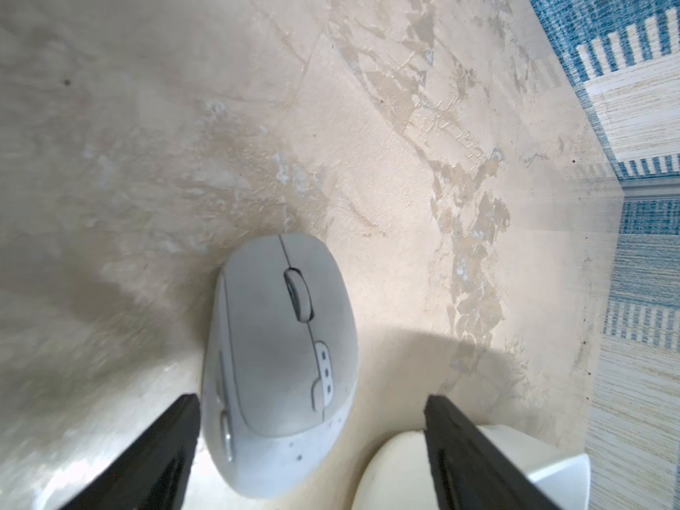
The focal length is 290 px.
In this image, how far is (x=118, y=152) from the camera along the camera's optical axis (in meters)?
0.087

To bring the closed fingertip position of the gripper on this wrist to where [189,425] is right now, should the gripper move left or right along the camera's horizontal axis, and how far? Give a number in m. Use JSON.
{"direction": "left", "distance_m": 0.038}

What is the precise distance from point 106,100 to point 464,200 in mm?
224

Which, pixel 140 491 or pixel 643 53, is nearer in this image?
pixel 140 491

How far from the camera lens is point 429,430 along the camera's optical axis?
0.331 feet

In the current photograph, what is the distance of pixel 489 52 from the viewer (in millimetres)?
238

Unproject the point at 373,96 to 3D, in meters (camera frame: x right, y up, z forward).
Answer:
(0.018, 0.083, 0.159)

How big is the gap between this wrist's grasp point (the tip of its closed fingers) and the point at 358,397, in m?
0.081

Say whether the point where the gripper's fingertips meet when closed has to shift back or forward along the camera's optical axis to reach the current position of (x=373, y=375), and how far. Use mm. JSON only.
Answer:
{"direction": "forward", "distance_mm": 80}

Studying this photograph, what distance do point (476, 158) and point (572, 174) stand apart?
247mm

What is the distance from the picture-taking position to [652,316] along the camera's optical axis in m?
0.599

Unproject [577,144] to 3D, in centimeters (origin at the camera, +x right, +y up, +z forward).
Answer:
(31.1, 13.7, 40.1)

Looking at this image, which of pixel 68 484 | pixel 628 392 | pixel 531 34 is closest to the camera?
pixel 68 484

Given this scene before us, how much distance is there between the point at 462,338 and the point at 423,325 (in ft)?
0.190

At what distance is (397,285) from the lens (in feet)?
0.604

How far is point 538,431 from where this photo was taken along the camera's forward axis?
38.4 centimetres

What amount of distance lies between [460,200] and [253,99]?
0.554 feet

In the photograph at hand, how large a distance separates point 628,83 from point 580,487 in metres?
0.435

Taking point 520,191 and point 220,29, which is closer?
point 220,29

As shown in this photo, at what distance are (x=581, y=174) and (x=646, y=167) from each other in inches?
9.25

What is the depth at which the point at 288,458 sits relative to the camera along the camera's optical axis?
3.64 inches

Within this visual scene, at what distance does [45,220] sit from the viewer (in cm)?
7.7

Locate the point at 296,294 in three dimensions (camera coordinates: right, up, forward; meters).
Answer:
(-0.016, -0.013, 0.101)

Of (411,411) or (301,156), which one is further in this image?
(411,411)

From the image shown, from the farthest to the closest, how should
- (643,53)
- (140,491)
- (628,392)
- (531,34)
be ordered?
(628,392)
(643,53)
(531,34)
(140,491)

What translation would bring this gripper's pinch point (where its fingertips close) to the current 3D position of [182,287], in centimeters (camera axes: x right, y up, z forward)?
(-5.1, 3.7, 0.7)

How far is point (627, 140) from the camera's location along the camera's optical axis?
19.10 inches
